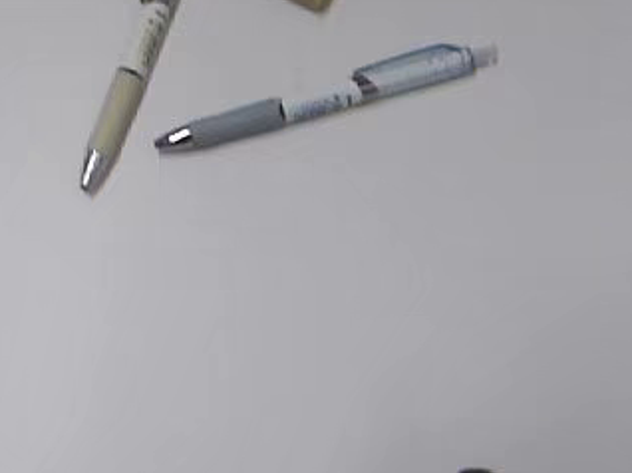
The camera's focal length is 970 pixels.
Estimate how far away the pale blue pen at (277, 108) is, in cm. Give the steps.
Real size ≈ 14.6 cm
Opposite edges: (155, 143), (496, 47)
Apparent size = √((496 − 155)² + (143 − 47)²) = 354 px
Depth = focal length × real size ÷ apparent size = 970 × 14.6 ÷ 354 = 40.0 cm
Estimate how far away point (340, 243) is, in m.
0.392
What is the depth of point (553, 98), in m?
0.402
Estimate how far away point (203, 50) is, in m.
0.411
